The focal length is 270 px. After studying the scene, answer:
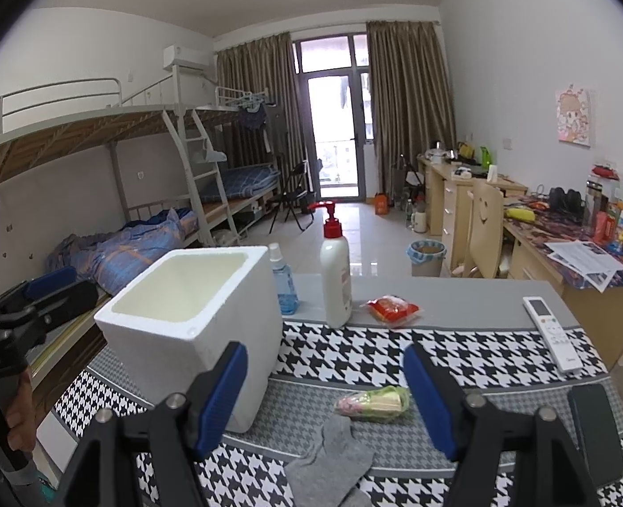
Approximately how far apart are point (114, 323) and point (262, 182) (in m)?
3.335

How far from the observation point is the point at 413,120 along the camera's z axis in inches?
126.17

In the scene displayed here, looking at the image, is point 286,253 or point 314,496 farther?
point 286,253

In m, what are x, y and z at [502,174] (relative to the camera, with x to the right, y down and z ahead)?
(1.570, -0.696, 1.787)

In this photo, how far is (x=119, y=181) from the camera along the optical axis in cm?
216.2

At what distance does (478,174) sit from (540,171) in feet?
1.739

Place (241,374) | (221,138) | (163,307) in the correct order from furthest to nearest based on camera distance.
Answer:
(221,138)
(163,307)
(241,374)

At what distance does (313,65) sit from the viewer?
3346 millimetres

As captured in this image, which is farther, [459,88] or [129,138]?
[459,88]

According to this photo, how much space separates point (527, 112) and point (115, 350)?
2.235 m

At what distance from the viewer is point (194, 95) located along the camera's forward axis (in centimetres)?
312.4

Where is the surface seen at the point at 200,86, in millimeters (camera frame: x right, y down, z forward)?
(-1649, -2489, 3223)

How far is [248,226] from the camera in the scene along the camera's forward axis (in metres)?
3.201

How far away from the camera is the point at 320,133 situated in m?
3.781

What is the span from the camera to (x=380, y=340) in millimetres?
390

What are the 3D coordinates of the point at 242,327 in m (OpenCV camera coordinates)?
(-0.073, 0.077, 0.274)

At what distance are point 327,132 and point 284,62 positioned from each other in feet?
4.198

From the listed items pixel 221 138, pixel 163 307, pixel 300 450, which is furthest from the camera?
pixel 221 138

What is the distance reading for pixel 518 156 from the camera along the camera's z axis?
1.484m

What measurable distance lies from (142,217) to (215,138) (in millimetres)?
1925

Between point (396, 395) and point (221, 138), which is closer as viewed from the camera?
point (396, 395)

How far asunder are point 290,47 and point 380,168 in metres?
2.285

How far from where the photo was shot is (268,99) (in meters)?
3.374
